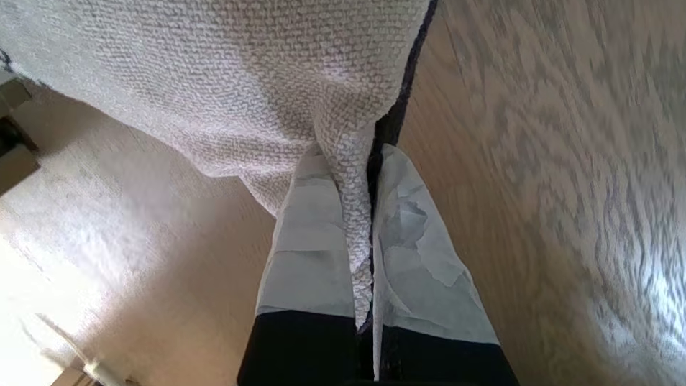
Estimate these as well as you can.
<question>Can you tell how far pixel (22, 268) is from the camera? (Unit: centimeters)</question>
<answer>about 109.6 centimeters</answer>
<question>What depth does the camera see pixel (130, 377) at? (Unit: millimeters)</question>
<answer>about 1267 millimeters</answer>
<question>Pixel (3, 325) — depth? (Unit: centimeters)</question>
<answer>about 168.8 centimeters</answer>
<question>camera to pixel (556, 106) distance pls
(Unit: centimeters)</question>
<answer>about 31.6 centimeters</answer>
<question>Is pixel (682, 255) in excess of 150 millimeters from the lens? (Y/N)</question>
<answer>Y</answer>
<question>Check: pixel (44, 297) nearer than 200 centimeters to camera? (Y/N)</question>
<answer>Y</answer>
